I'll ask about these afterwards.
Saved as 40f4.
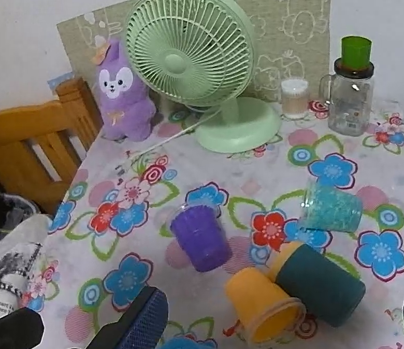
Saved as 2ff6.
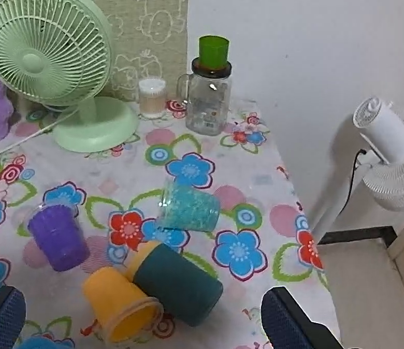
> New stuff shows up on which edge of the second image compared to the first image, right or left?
right
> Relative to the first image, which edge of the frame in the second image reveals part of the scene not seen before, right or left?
right
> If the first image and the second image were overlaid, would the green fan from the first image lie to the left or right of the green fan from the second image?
right
